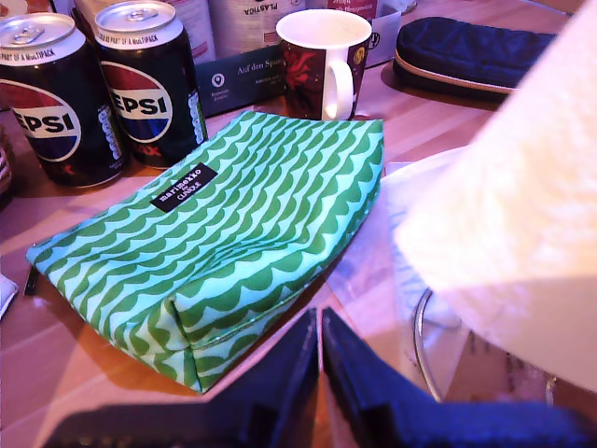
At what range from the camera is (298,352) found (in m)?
0.101

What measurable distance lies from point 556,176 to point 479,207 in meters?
0.023

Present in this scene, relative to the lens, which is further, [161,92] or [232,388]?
[161,92]

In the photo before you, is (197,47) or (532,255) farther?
(197,47)

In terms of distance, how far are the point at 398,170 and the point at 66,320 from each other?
26.1 cm

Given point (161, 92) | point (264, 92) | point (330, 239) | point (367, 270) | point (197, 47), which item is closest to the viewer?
point (330, 239)

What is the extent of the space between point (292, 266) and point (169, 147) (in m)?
0.169

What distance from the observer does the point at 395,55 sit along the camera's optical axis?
0.446 m

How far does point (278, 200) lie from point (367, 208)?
5.9cm

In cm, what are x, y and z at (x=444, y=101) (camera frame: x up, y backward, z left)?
(13.1, -43.5, -14.3)

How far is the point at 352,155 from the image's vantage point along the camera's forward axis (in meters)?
0.281

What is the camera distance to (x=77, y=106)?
28.8 centimetres

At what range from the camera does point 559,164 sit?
0.112 metres

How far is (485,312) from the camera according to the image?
0.130 m

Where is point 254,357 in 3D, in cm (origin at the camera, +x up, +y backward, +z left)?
(-7.1, -23.3, 2.8)

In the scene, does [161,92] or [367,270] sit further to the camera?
[161,92]

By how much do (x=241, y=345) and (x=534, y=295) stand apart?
0.473 ft

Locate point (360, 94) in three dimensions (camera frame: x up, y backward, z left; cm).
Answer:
(14.1, -44.4, -5.9)

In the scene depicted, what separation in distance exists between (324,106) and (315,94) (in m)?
0.013

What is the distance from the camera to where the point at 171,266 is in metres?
0.251

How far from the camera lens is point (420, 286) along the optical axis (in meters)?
0.268

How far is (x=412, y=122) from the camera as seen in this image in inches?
15.99

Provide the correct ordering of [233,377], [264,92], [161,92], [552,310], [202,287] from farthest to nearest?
[264,92] → [161,92] → [233,377] → [202,287] → [552,310]
